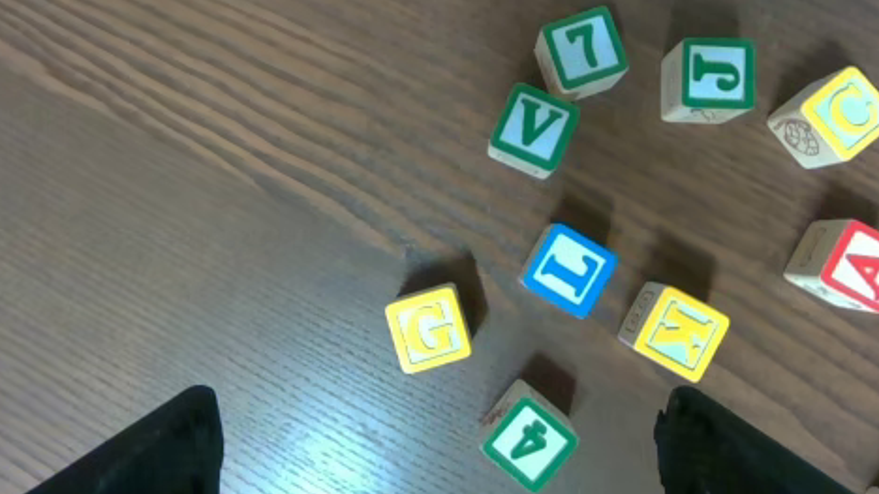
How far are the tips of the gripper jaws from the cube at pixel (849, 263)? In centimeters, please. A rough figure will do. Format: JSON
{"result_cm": 23}
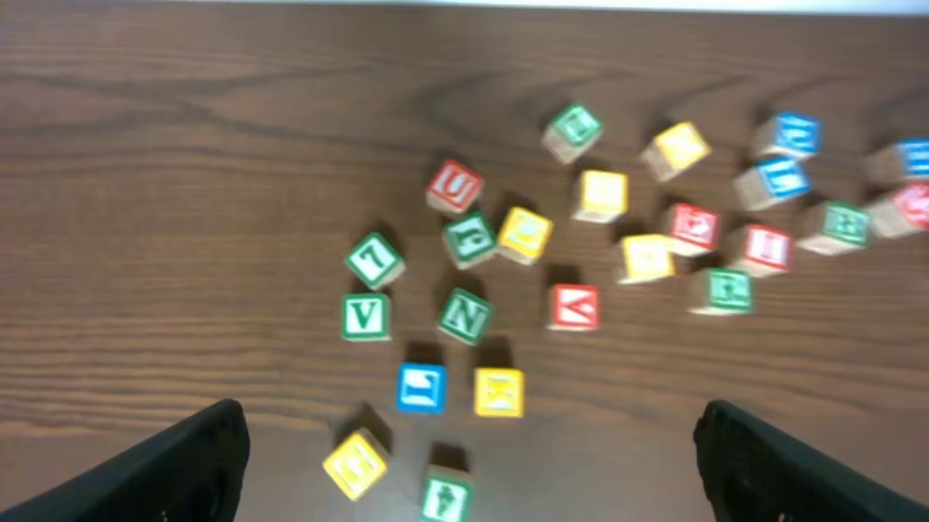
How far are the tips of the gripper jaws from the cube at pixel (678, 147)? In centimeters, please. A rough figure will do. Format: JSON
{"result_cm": 33}
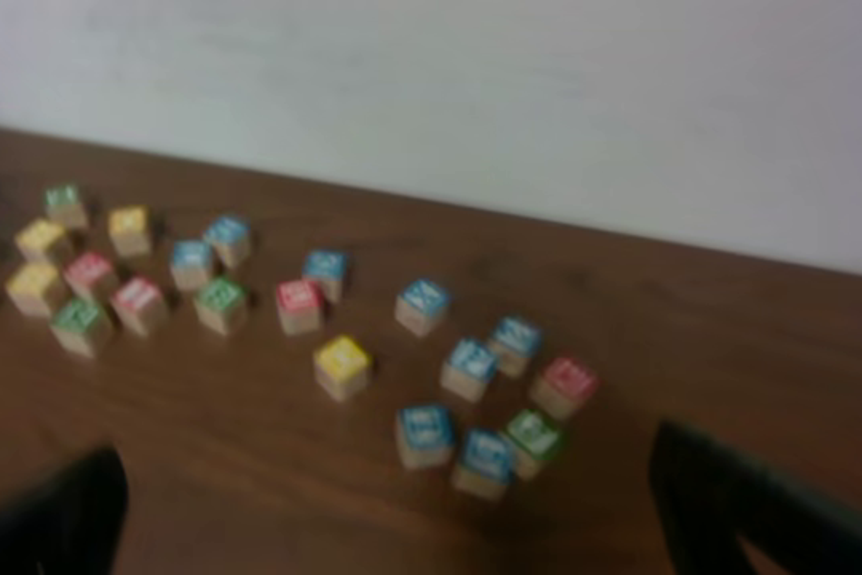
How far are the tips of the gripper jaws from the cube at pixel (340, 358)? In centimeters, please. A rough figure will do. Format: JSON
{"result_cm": 30}
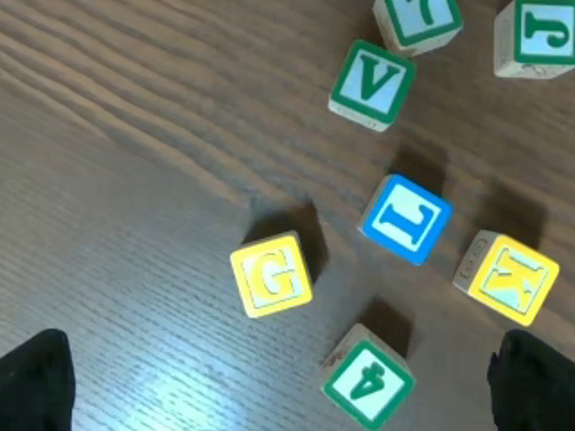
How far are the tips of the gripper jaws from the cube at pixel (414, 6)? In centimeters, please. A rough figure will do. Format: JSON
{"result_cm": 20}
